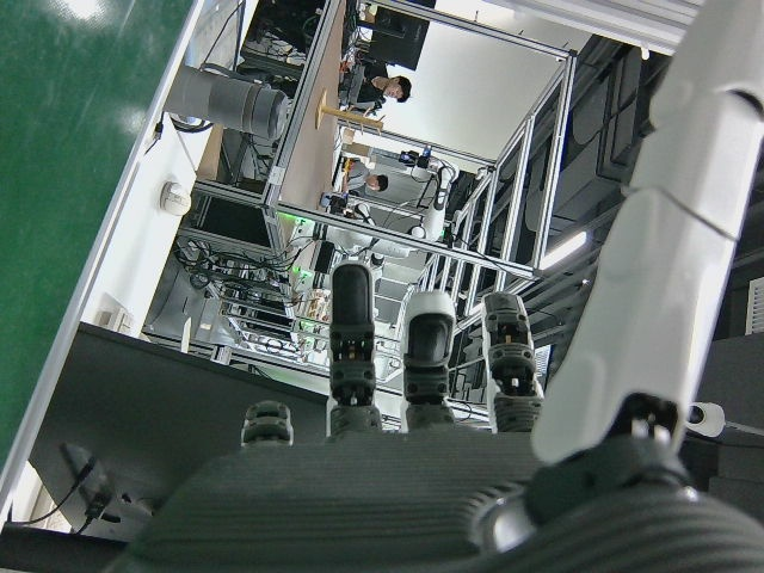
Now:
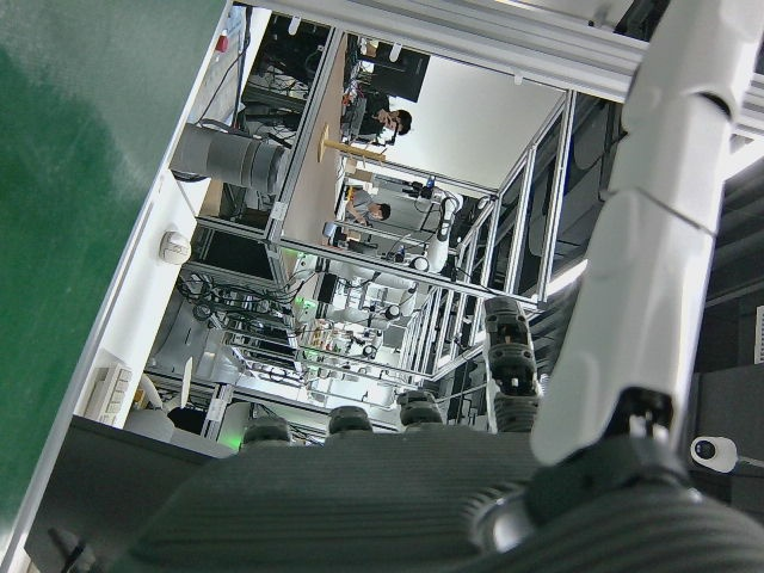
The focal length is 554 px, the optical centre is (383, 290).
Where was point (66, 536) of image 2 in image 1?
[76, 453]
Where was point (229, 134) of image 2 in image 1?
[230, 78]
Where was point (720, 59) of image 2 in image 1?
moved
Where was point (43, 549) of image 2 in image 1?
[53, 468]
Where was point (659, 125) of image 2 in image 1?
moved
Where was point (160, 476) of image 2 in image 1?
[169, 383]
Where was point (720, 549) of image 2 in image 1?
on the gripper
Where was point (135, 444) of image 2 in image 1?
[145, 350]
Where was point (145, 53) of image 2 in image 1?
out of view
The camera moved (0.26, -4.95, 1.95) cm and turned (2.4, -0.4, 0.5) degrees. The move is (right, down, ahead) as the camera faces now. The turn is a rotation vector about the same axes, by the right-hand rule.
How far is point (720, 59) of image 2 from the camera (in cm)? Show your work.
In image 1: it moved, so can't triangulate
Depth ≈ 10.5 cm
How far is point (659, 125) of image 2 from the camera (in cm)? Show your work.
In image 1: it moved, so can't triangulate
Depth ≈ 10.5 cm
